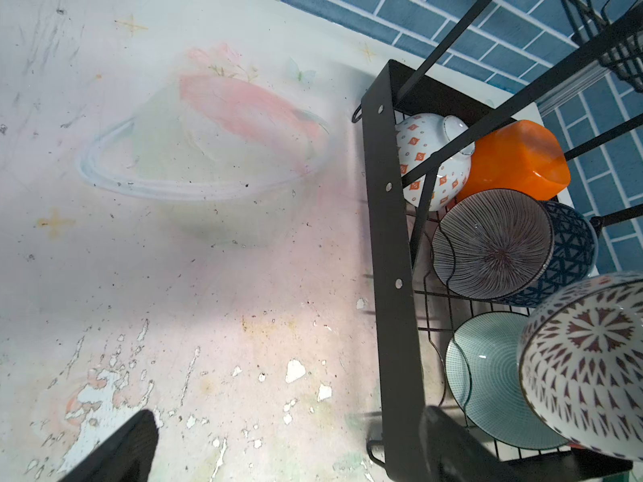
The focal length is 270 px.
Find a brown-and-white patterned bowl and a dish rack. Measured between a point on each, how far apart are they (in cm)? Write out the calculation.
Brown-and-white patterned bowl: at (600, 344), depth ≈ 19.1 cm
Dish rack: at (429, 94), depth ≈ 35.1 cm
Gap in the image plane ≈ 25.9 cm
Depth gap = 35.1 - 19.1 = 16.0 cm
Straight-line distance = √(gap in the image plane² + depth gap²) = √(25.9² + 16.0²) = 30.4 cm
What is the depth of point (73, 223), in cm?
22.2
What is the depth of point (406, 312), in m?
0.233
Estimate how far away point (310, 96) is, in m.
0.356
